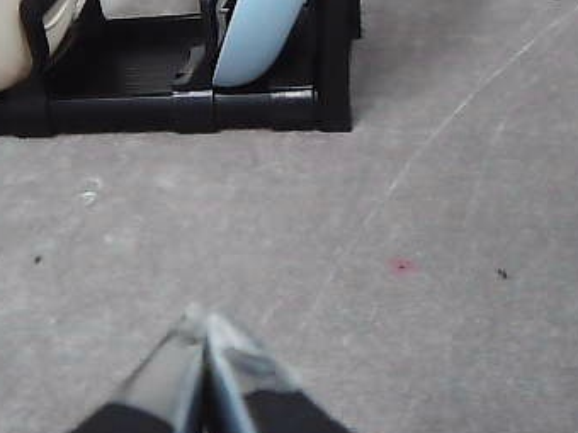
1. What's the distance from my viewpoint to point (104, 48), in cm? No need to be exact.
49
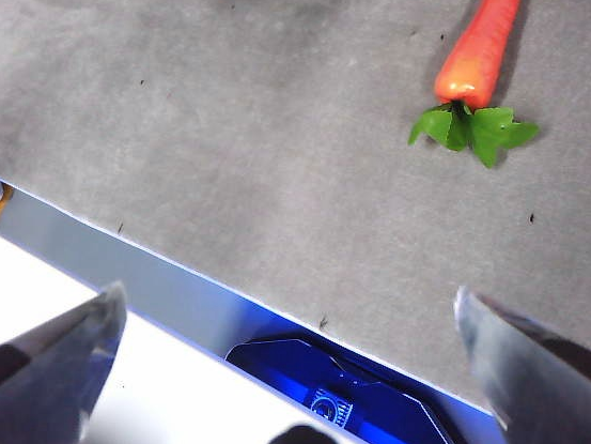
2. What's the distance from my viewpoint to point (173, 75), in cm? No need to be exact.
49
